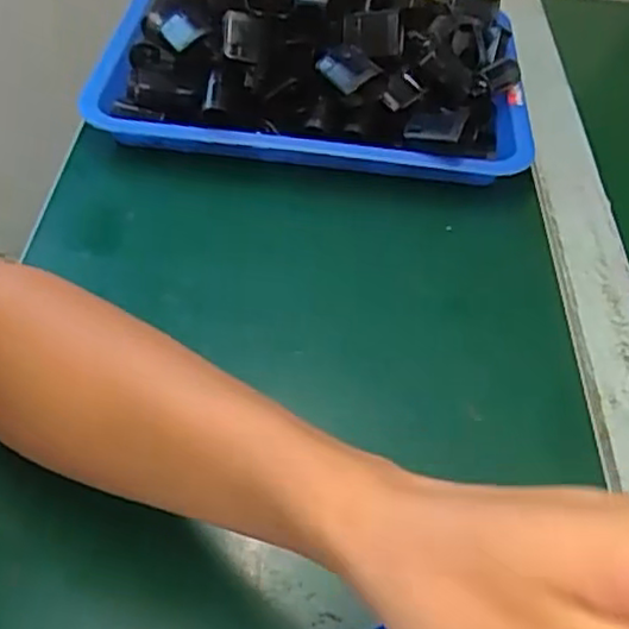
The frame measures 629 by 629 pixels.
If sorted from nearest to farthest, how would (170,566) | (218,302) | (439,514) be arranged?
1. (439,514)
2. (170,566)
3. (218,302)

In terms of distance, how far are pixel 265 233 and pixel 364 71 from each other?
13.6 cm

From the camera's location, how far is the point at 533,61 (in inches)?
30.70

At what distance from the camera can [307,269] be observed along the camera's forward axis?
0.544m

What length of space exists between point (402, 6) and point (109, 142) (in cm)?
25.1

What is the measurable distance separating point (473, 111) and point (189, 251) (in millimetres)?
234

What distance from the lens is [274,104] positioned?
22.12 inches

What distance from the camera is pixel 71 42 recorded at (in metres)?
1.083

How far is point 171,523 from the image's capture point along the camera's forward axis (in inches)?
15.45

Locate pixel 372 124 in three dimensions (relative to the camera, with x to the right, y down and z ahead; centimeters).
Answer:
(4.3, -14.0, 56.7)

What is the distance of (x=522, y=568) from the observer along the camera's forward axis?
0.196 metres

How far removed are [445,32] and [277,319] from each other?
10.77 inches

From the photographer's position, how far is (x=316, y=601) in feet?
1.190

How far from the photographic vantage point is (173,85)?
22.10 inches

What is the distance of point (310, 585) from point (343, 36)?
40.7cm

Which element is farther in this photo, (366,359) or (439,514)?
(366,359)

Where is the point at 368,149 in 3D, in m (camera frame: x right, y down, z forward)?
(0.038, -0.117, 0.544)

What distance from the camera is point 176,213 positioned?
0.541 metres

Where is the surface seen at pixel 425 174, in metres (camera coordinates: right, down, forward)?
(0.080, -0.102, 0.561)

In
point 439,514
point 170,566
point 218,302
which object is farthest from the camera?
point 218,302

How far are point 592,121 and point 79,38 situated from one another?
911 mm
